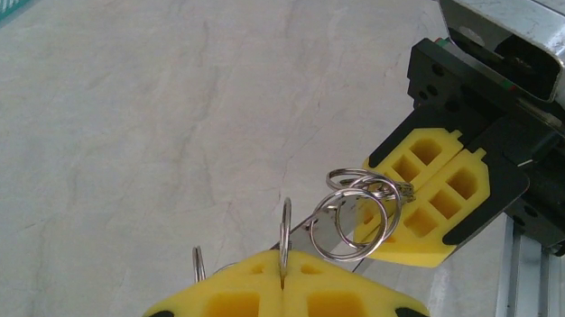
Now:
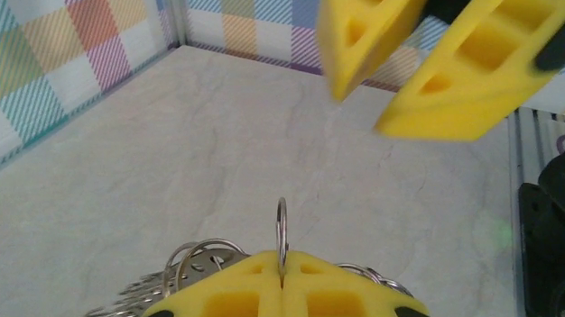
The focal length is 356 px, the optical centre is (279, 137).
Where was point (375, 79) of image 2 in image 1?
out of view
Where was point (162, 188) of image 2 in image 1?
[148, 88]
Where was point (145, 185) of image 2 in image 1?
[129, 84]
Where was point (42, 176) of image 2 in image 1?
[9, 68]
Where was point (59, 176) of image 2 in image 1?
[28, 69]
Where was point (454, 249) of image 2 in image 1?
hidden
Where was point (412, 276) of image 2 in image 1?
hidden
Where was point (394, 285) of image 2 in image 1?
[393, 198]
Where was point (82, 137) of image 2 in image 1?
[51, 23]
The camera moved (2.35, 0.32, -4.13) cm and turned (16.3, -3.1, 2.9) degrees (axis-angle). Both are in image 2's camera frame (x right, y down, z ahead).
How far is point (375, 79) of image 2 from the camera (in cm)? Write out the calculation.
In image 1: out of view, so can't triangulate
Depth by eye ≈ 74.3 cm
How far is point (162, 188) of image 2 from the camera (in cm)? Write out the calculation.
In image 1: (148, 88)
Lens distortion: small
Without the rotation = (148, 88) rotated by (-16.3, 3.1, -2.9) degrees = (169, 196)
Disparity in y = 196 − 188 = 8 px, too small to triangulate
Depth by eye ≈ 50.7 cm
